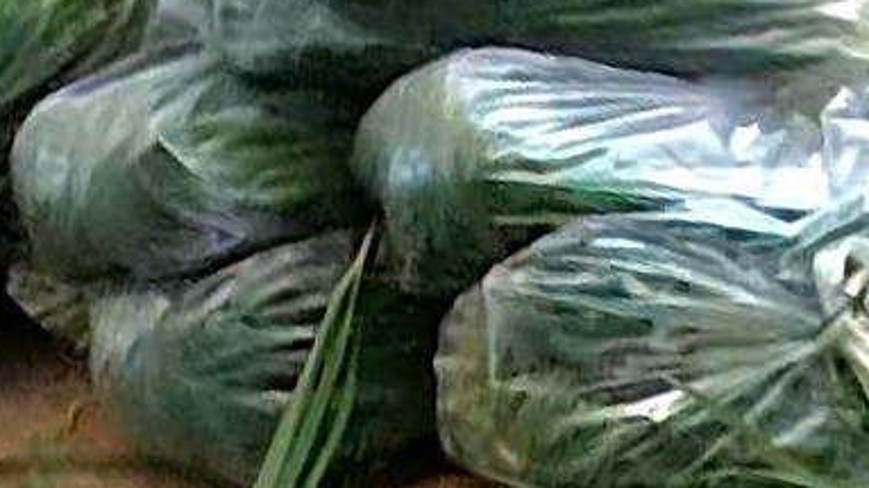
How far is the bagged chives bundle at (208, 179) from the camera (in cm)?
89.2
